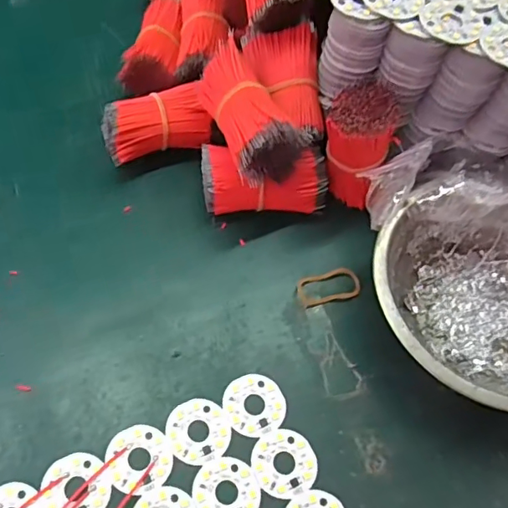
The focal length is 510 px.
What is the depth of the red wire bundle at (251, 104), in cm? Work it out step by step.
Edge pixels: (206, 65), (289, 175)
Physical size ≈ 7.4 cm
Size in the image = sqrt((289 - 206)^2 + (175 - 65)^2) = 138 px
Distance = focal length * physical size / size in the image = 510 * 7.4 / 138 = 27.3 cm
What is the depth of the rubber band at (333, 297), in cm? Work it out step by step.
Edge pixels: (296, 294), (359, 280)
Physical size ≈ 3.6 cm
Size in the image = sqrt((359 - 296)^2 + (294 - 280)^2) = 65 px
Distance = focal length * physical size / size in the image = 510 * 3.6 / 65 = 28.2 cm
